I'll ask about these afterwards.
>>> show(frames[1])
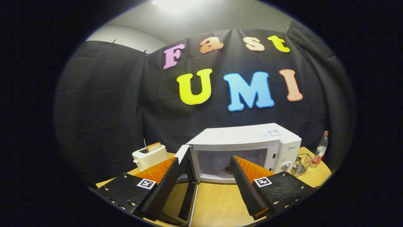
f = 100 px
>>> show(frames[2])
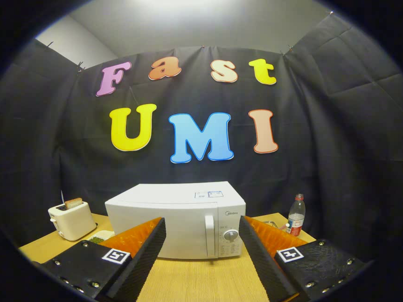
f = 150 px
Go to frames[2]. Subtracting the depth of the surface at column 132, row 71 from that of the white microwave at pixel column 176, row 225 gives -55.1cm.
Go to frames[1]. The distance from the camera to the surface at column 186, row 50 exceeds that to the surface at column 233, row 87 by 11.3cm.
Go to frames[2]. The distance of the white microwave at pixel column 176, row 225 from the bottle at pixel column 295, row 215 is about 37.9cm.
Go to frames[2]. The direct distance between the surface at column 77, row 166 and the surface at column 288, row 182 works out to 134.9cm.
